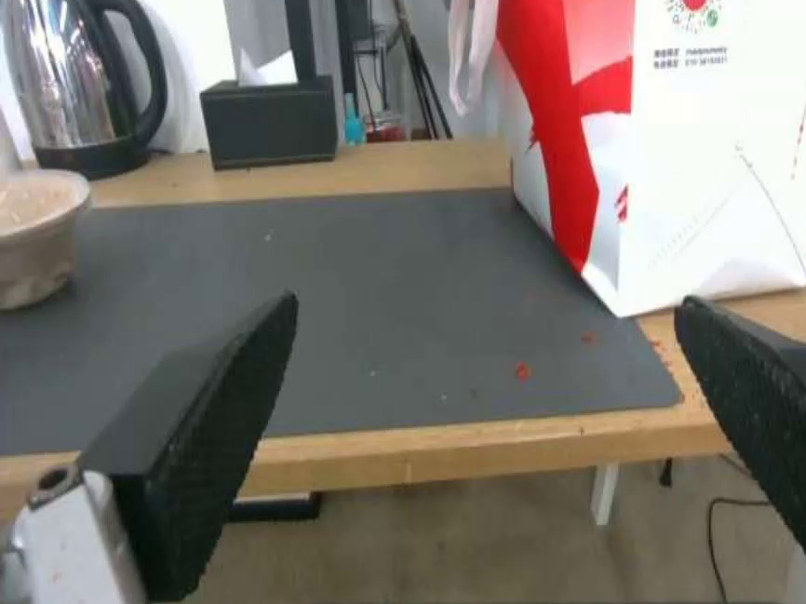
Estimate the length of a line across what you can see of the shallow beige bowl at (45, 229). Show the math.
Real span ≈ 12.2 cm
Edge pixels: (45, 170), (45, 297)
Apparent span = 297 − 170 = 127 px
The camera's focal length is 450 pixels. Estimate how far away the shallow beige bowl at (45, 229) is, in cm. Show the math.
Depth = focal length × real span ÷ apparent span = 450 × 12.2 ÷ 127 = 43.2 cm
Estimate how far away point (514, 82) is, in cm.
41.0
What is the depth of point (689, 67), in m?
0.339
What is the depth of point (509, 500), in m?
1.308
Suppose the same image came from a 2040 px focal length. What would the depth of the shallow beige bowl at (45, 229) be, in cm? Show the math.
Depth = focal length × real span ÷ apparent span = 2040 × 12.2 ÷ 127 = 196.0 cm
